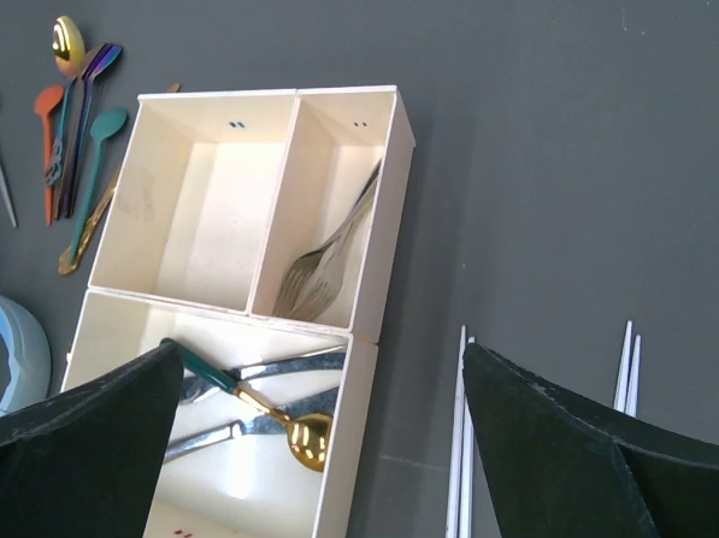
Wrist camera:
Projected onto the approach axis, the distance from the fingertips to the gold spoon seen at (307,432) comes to 6 cm.
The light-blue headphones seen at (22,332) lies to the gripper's left.
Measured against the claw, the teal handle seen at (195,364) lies left.
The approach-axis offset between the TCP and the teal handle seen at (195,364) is 12 cm.
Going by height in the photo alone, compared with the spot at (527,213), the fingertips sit lower.
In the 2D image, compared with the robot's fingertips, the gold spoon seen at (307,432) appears lower.
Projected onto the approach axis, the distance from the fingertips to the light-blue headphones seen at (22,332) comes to 17 cm.
